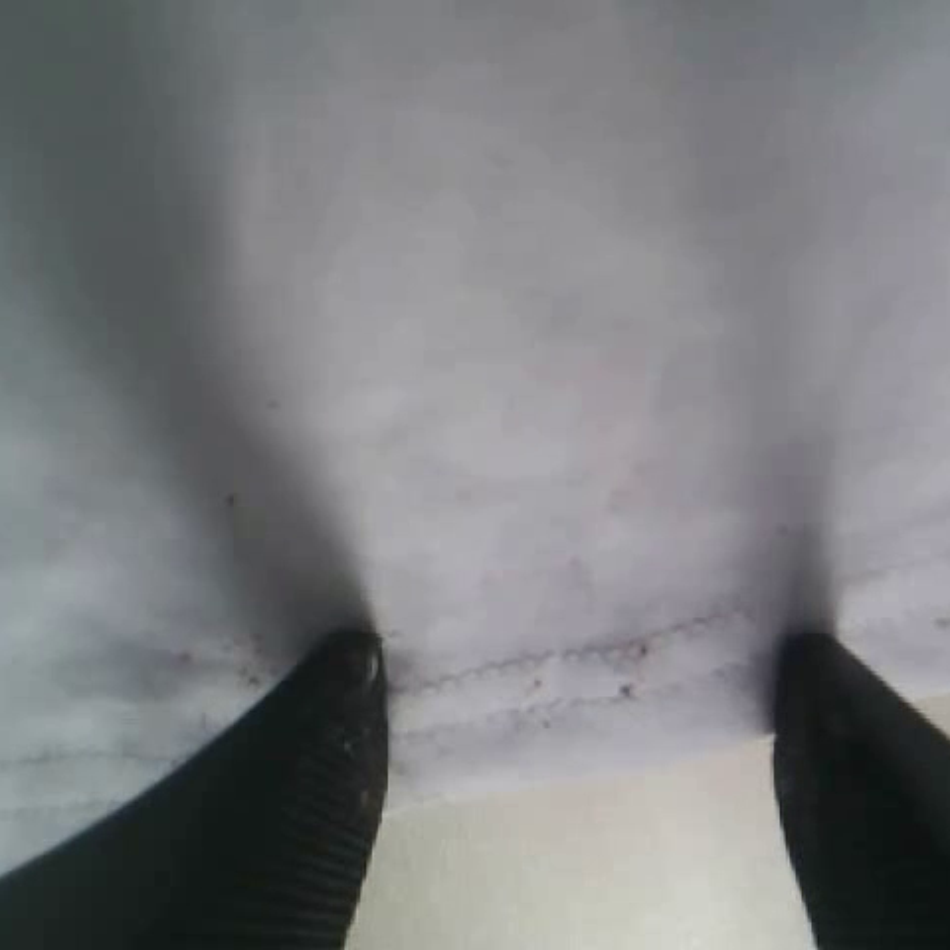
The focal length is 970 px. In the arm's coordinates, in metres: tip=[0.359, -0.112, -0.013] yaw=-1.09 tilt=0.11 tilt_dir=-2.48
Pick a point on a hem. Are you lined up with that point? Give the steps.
Hem: pixel (543, 691)
Going straight down, the gripper lands at: (575, 695)
Error right in the image: about -0.004 m
Error up in the image: about 0.001 m
Image right, in the arm's axes = (cos(yaw), sin(yaw)) = (cos(-1.09), sin(-1.09)) = (0.462, -0.887)
Image up, in the arm's axes = (-sin(yaw), cos(yaw)) = (0.887, 0.462)
Move = error right * image right + error up * image up = -0.004 * (0.462, -0.887) + 0.001 * (0.887, 0.462) = (-0.001, 0.004) m
New position = tip + move = (0.359, -0.112) + (-0.001, 0.004) = (0.358, -0.108) m
Distance to move = sqrt((-0.001)^2 + 0.004^2) = 0.004 m
Lined up (within 0.02 m)? 0.004 < 0.02, so yes
